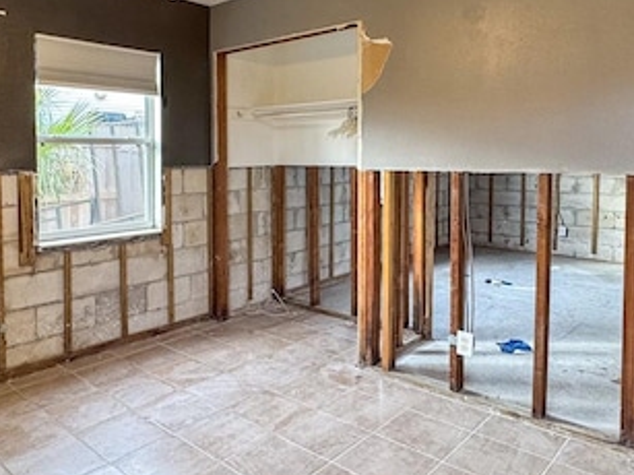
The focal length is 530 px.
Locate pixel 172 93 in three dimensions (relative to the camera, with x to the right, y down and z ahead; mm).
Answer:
(-1126, -1113, 3862)

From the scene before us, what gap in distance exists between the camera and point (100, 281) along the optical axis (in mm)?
3569

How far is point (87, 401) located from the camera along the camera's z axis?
2.93 meters

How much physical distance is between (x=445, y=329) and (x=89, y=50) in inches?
132

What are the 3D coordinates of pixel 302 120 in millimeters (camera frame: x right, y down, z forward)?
(-158, -1033, 4547)

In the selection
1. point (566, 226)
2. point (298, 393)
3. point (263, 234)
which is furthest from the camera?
point (566, 226)

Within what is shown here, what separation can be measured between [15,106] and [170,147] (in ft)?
3.87

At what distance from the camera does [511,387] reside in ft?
11.1

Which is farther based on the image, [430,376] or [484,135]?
[430,376]

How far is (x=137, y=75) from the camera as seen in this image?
3635 millimetres

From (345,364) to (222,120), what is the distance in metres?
2.08

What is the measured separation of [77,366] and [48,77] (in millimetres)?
1881

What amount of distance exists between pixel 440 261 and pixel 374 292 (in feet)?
12.9

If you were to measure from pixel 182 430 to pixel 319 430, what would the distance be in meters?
0.68

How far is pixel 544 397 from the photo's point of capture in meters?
3.02

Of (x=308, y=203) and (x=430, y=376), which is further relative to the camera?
(x=308, y=203)

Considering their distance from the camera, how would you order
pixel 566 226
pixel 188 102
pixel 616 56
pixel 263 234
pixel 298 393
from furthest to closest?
pixel 566 226, pixel 263 234, pixel 188 102, pixel 298 393, pixel 616 56

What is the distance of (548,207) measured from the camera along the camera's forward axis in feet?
9.48

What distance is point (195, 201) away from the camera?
4.15 m

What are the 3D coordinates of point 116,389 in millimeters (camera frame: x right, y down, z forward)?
(-1197, 871, 3102)

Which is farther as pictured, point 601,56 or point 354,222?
point 354,222

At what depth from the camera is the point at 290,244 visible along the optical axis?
5044 mm

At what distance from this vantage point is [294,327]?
4.35 metres
